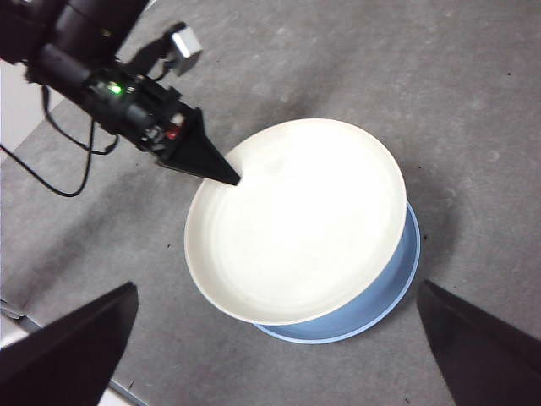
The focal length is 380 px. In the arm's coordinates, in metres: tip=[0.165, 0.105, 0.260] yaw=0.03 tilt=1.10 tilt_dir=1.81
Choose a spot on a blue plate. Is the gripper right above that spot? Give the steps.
Blue plate: at (397, 280)
Where the gripper would land: below the picture
Gap right in the picture ≈ 0.028 m
Gap up in the picture ≈ 0.106 m
Picture right, in the arm's axes = (cos(yaw), sin(yaw)) = (cos(0.03), sin(0.03)) = (1.000, 0.030)
Picture up, in the arm's axes = (-sin(yaw), cos(yaw)) = (-0.030, 1.000)
Move = gap right × picture right + gap up × picture up = 0.028 × (1.000, 0.030) + 0.106 × (-0.030, 1.000) = (0.025, 0.107) m
Target = tip + move = (0.165, 0.105) + (0.025, 0.107) = (0.190, 0.212) m
Distance to move = √(0.025² + 0.107²) = 0.110 m
Lined up (within 0.02 m)? 0.110 ≥ 0.02, so no
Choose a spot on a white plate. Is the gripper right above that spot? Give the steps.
White plate: at (296, 220)
Where the gripper would land: below the picture
Gap right in the picture ≈ -0.048 m
Gap up in the picture ≈ 0.159 m
Picture right, in the arm's axes = (cos(yaw), sin(yaw)) = (cos(0.03), sin(0.03)) = (1.000, 0.030)
Picture up, in the arm's axes = (-sin(yaw), cos(yaw)) = (-0.030, 1.000)
Move = gap right × picture right + gap up × picture up = -0.048 × (1.000, 0.030) + 0.159 × (-0.030, 1.000) = (-0.053, 0.158) m
Target = tip + move = (0.165, 0.105) + (-0.053, 0.158) = (0.112, 0.263) m
Distance to move = √((-0.053)² + 0.158²) = 0.167 m
Lined up (within 0.02 m)? 0.167 ≥ 0.02, so no
